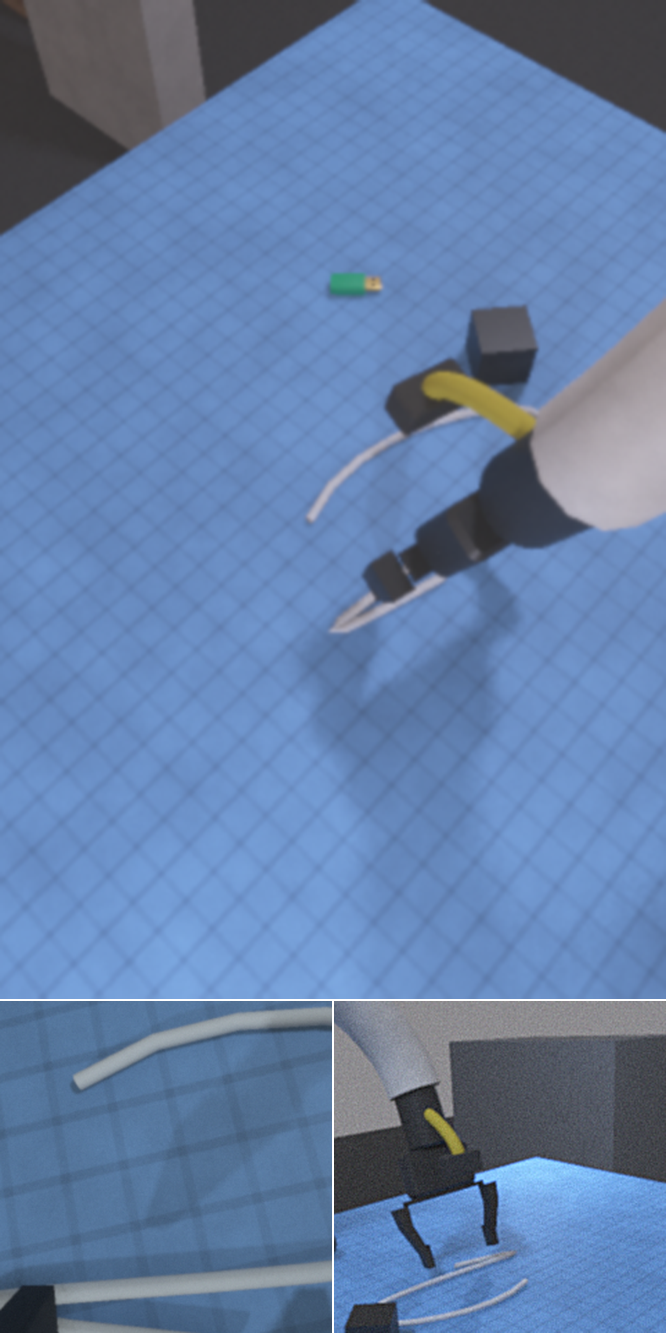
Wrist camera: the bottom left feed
[INFO] lens-to-surface at (231, 1056) distance (inches): 5.3
[INFO] the surface at (112, 1074) camera depth (inches): 5.5
[INFO] the surface at (31, 1147) depth (from camera) (inches): 5.7
[INFO] measured distance the surface at (6, 1176) to the surface at (231, 1056) (inches): 3.6
[INFO] Euclidean the surface at (146, 1109)–the surface at (314, 1123) (inches): 2.3
